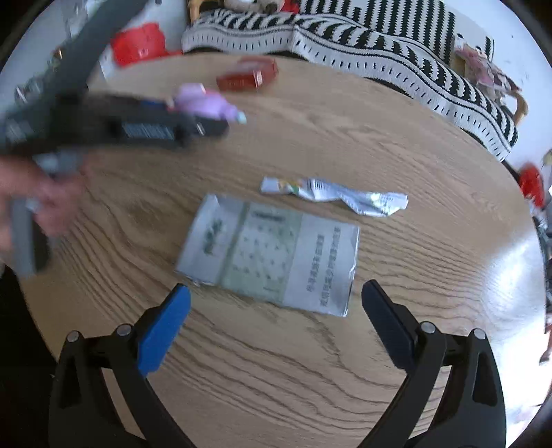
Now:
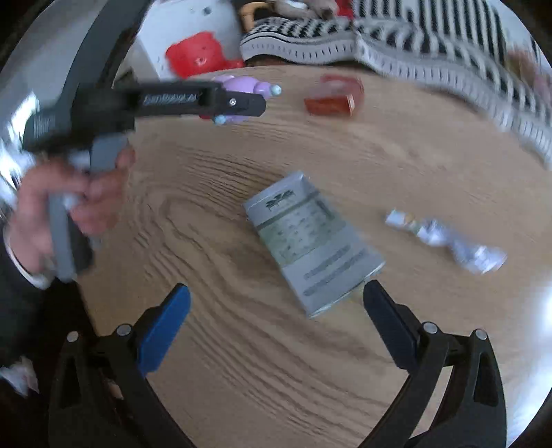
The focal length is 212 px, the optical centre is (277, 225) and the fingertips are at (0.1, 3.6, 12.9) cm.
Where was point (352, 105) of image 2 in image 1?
[260, 80]
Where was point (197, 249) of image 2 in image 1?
[106, 210]
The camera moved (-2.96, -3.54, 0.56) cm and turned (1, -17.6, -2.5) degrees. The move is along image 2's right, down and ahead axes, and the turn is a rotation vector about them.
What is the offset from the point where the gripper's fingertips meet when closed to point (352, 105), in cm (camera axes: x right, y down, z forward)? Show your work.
Same point in image 1: (260, 80)
Lens distortion: too large to triangulate
Depth ~ 20.7 cm
Right of the camera ~ 8.8 cm
Down from the camera ~ -14.1 cm
Offset = (right, down, depth) - fingertips = (8.8, -14.1, 20.7) - (0.1, 3.6, 12.9) = (8.7, -17.7, 7.8) cm
Would closing now pinch that exact spot? no
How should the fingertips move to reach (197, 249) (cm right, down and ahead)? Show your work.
Same point in image 1: (106, 210)
Lens distortion: too large to triangulate
Depth ~ 16.7 cm
Right of the camera ~ -6.6 cm
Down from the camera ~ 2.0 cm
Offset = (right, down, depth) - fingertips = (-6.6, 2.0, 16.7) - (0.1, 3.6, 12.9) = (-6.7, -1.6, 3.8) cm
Would closing now pinch that exact spot? no
